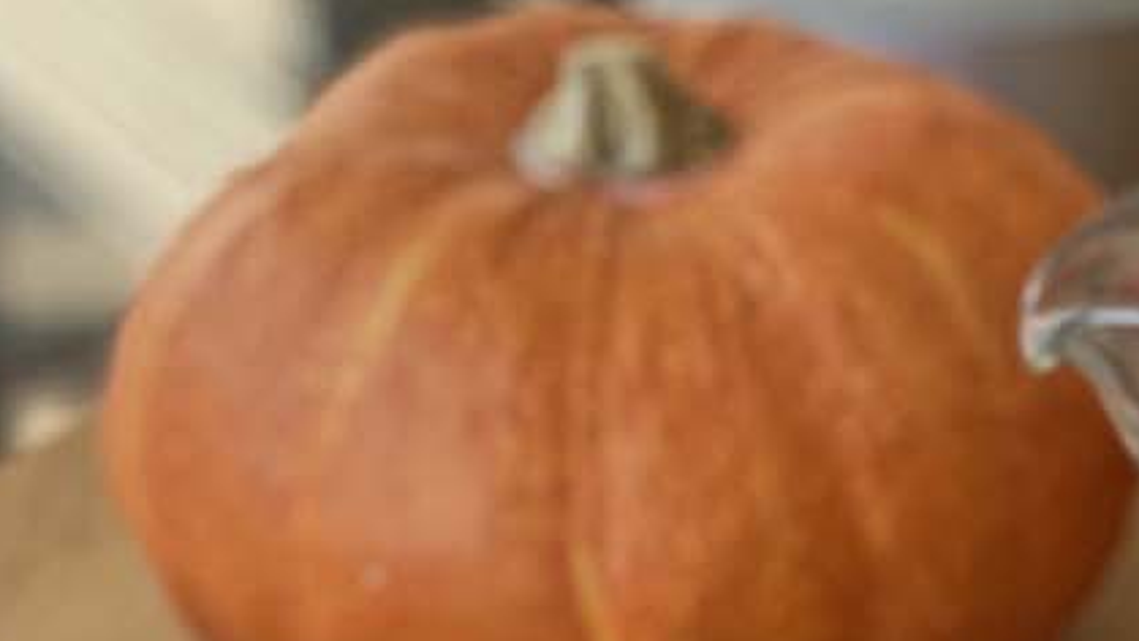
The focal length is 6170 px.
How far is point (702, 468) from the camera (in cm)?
91.4
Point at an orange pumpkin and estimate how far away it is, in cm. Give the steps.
Location: (621, 411)
Endpoints: (104, 403), (1099, 411)
Size in pixels = √((1099 - 104)² + (411 - 403)²) = 995 px
Physical size ≈ 14.9 cm
Depth = focal length · physical size / size in pixels = 6170 · 14.9 / 995 = 92.4 cm
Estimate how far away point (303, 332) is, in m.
0.922
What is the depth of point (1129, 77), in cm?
112.4
